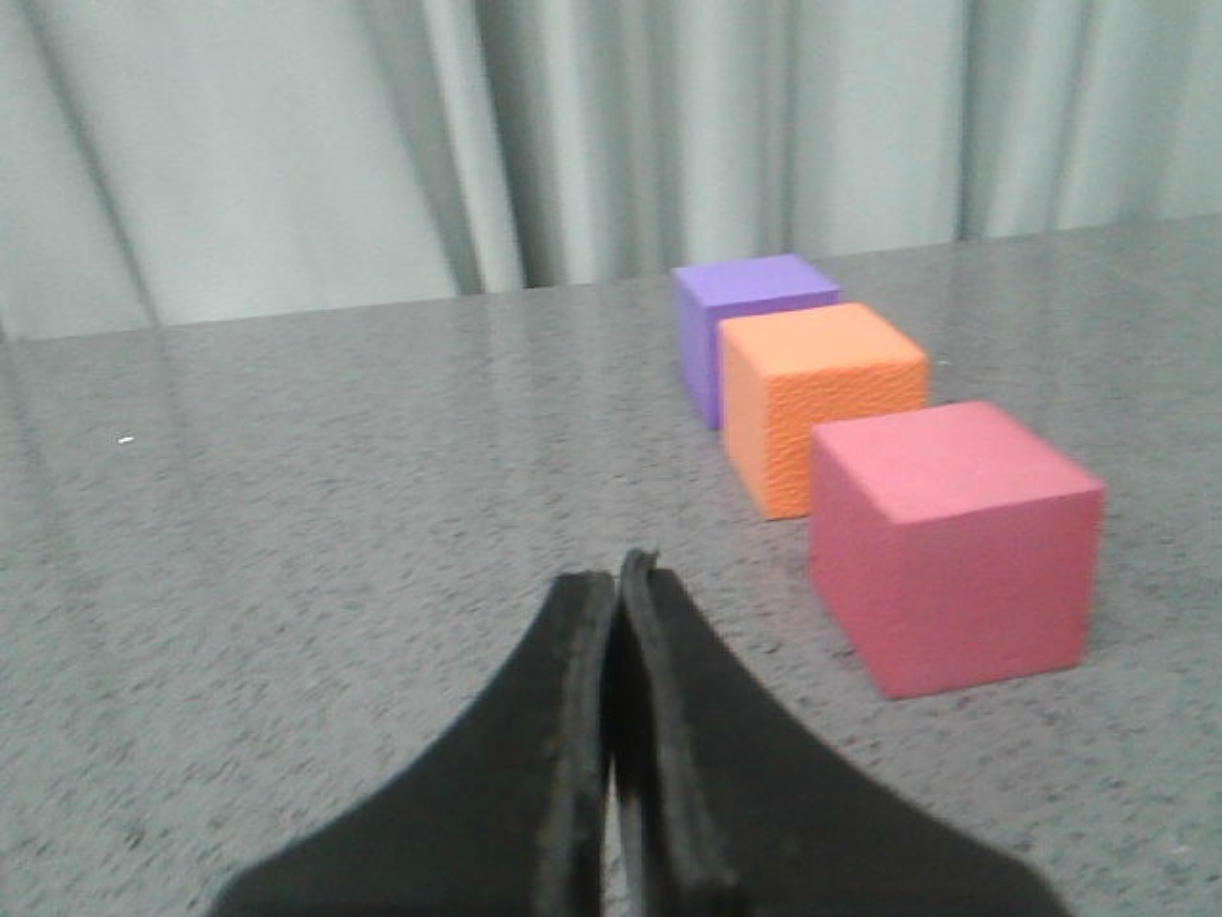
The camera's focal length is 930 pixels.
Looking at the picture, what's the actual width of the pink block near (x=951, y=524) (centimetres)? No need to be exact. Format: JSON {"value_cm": 9}
